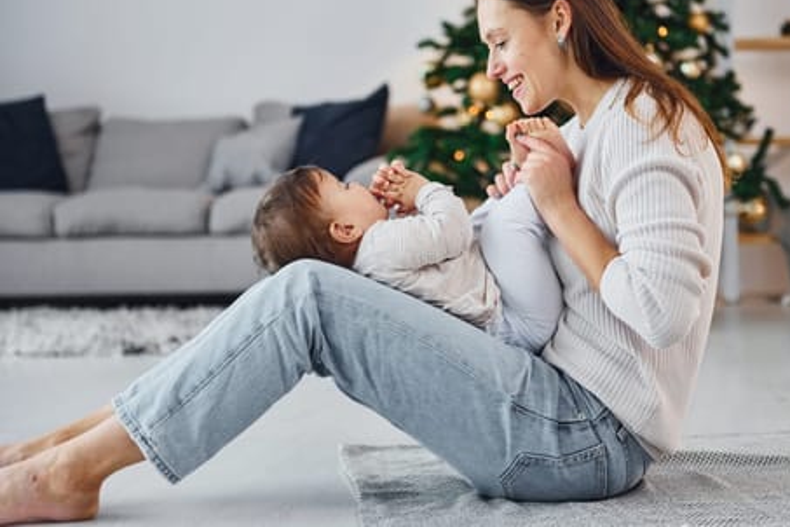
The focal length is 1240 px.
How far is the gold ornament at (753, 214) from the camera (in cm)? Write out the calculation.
Opposite edges: (754, 198), (754, 232)
Real span ≈ 13.4 cm
Span in pixels = 232 - 198 = 34 px
Depth = focal length * real span / span in pixels = 1240 * 13.4 / 34 = 488.7 cm
